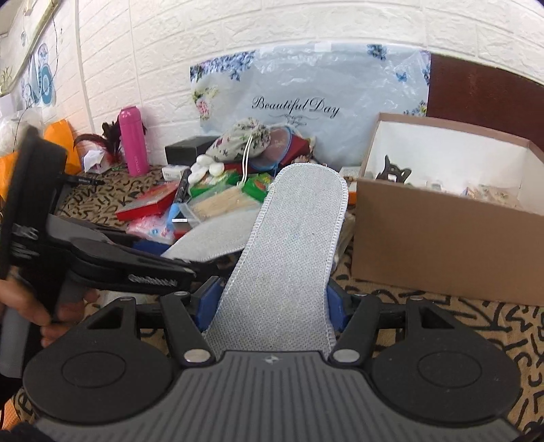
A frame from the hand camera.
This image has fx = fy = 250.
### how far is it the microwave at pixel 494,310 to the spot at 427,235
No microwave in view, so I can't say.

